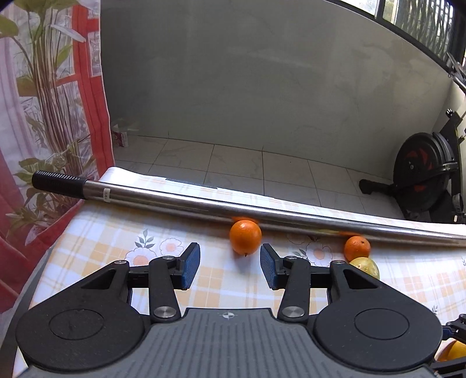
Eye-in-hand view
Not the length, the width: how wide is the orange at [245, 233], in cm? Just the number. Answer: 3.5
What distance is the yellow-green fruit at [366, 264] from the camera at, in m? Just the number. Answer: 0.200
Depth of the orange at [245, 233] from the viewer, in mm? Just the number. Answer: 229
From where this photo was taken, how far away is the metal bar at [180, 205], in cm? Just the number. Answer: 26.1
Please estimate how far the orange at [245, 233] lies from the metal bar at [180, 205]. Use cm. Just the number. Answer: 8.7
